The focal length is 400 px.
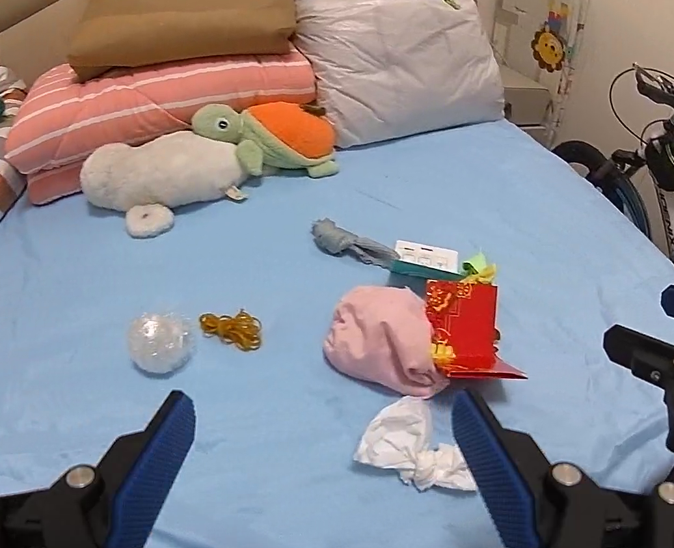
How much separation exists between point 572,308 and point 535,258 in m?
0.101

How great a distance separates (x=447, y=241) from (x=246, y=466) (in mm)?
410

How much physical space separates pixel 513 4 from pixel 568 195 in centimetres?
109.3

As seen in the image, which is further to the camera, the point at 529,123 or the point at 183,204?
the point at 529,123

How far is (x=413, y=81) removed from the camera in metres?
0.707

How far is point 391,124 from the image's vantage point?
0.739 m

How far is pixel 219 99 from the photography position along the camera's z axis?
25.05 inches

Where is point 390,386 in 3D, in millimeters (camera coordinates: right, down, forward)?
(54, 112, 388)

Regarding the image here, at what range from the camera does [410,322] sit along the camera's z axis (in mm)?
372

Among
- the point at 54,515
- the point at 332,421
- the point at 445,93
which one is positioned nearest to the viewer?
the point at 54,515

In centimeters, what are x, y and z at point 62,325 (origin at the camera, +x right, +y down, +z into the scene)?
(-37.0, 6.6, 44.5)

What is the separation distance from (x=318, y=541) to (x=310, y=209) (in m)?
0.464

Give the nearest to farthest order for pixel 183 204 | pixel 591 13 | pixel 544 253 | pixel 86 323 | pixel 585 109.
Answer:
pixel 86 323
pixel 544 253
pixel 183 204
pixel 591 13
pixel 585 109

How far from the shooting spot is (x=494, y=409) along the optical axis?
1.269 feet

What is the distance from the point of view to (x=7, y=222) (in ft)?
2.023

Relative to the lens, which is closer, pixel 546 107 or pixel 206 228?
pixel 206 228

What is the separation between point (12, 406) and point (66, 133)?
0.465 m

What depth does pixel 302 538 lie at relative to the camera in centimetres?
29.3

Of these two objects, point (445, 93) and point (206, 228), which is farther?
point (445, 93)

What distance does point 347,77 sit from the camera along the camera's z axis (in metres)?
0.677

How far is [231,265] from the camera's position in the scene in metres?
0.526

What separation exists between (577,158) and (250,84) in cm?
99.4

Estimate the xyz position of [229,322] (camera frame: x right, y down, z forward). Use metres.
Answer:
(-0.120, 0.054, 0.438)
